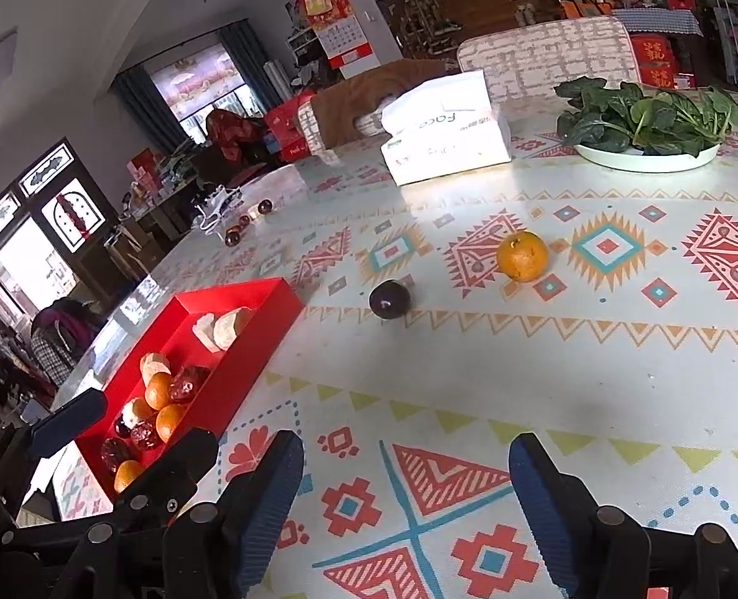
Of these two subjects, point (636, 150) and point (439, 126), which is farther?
point (439, 126)

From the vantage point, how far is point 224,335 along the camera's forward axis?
1.031 ft

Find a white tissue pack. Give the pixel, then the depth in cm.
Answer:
[445,130], 38.0 cm

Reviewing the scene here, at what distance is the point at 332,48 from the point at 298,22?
4.527 metres

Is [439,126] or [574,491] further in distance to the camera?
[439,126]

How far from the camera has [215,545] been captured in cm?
6.5

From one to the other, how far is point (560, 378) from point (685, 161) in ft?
0.796

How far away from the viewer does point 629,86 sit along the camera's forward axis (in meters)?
0.280

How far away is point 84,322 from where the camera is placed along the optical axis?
114.7cm

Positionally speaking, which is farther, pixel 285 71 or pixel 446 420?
pixel 285 71

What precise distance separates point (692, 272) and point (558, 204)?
13.4 cm

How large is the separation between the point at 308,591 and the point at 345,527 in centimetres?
3.9

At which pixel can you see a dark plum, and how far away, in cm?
(389, 299), 25.5 cm

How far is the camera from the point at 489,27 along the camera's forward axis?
2.781 metres

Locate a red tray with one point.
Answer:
[262, 297]

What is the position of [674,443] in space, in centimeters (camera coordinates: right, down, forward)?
(13.0, 5.9, 11.5)

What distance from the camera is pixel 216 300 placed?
405 millimetres

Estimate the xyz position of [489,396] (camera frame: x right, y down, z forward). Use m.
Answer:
(0.061, 0.049, 0.184)

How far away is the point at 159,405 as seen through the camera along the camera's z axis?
309mm

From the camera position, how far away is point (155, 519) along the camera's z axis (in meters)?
0.095
